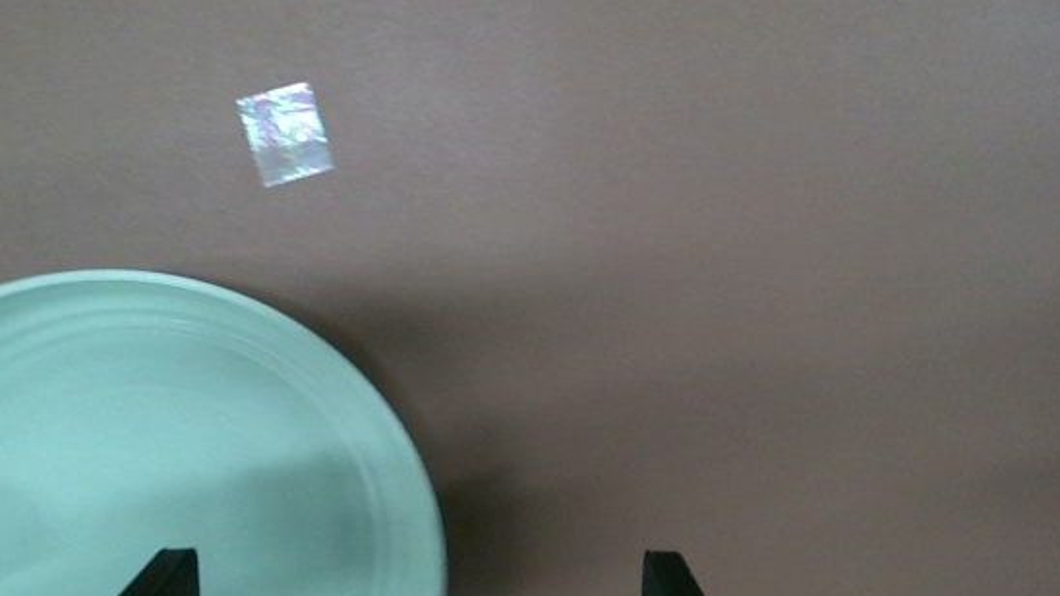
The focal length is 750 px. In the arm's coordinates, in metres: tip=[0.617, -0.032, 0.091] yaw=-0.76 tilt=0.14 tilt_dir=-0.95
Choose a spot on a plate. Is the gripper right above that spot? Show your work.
Plate: at (138, 430)
Going straight down, the gripper lands at: (405, 453)
Error right in the image ~ -0.086 m
Error up in the image ~ 0.006 m
Image right, in the arm's axes = (cos(yaw), sin(yaw)) = (cos(-0.76), sin(-0.76)) = (0.725, -0.689)
Image up, in the arm's axes = (-sin(yaw), cos(yaw)) = (0.689, 0.725)
Move = error right * image right + error up * image up = -0.086 * (0.725, -0.689) + 0.006 * (0.689, 0.725) = (-0.058, 0.064) m
Goal = tip + move = (0.617, -0.032) + (-0.058, 0.064) = (0.559, 0.032) m
Distance to move = sqrt((-0.058)**2 + 0.064**2) = 0.086 m
Lined up (within 0.02 m)? 0.086 >= 0.02, so no
